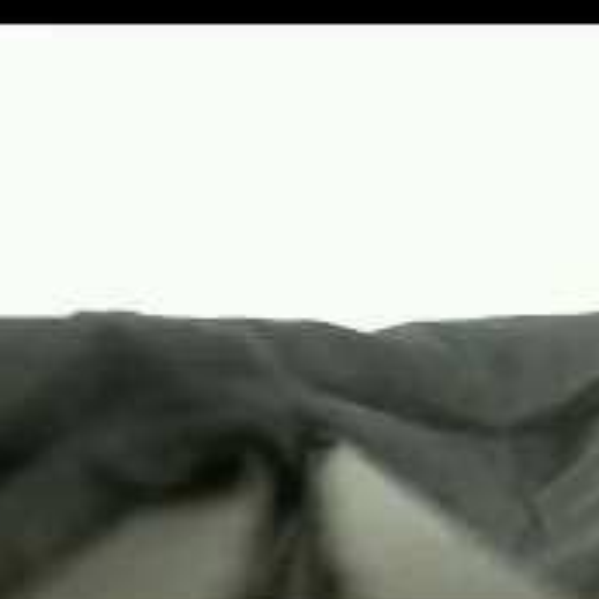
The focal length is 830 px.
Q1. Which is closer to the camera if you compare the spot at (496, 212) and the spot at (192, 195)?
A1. The spot at (192, 195).

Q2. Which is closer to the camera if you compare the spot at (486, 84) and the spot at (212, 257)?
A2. The spot at (212, 257).

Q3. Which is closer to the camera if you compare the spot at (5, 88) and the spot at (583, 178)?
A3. The spot at (5, 88).

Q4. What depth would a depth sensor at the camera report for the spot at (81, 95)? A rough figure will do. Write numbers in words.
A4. Eighteen centimetres.

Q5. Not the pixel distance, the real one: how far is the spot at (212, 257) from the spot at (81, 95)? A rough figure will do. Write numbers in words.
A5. Five centimetres.

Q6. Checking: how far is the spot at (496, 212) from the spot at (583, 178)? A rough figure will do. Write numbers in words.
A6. Five centimetres.

